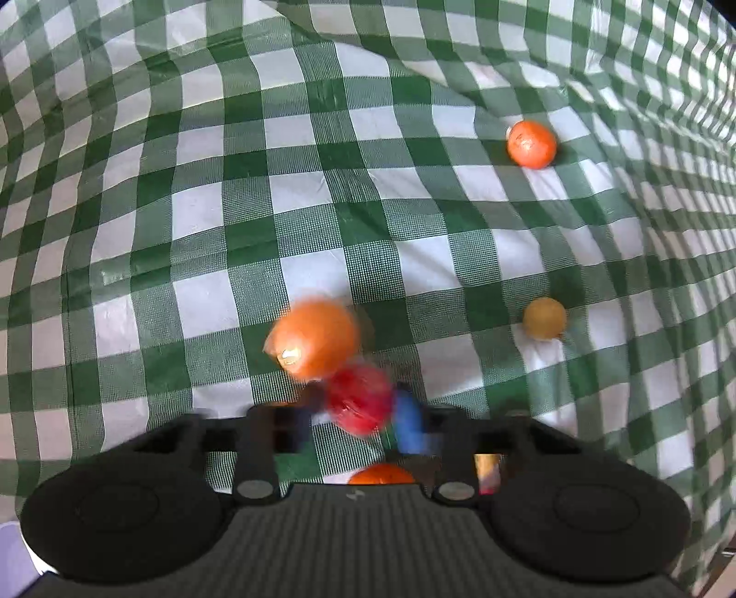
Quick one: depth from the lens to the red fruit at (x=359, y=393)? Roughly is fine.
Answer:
13 cm.
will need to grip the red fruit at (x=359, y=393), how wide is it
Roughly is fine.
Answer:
3 cm.
